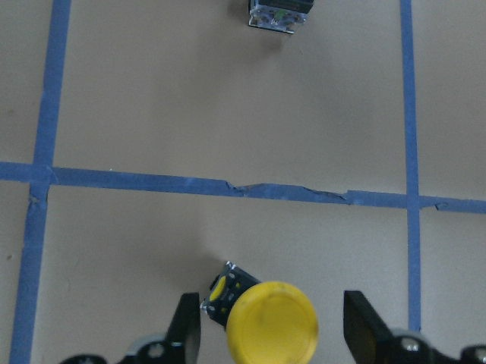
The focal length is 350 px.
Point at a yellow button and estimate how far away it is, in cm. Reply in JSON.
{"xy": [272, 327], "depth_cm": 14.0}
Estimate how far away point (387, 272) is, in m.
0.237
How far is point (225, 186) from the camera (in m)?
0.217
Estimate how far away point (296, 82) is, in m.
0.236
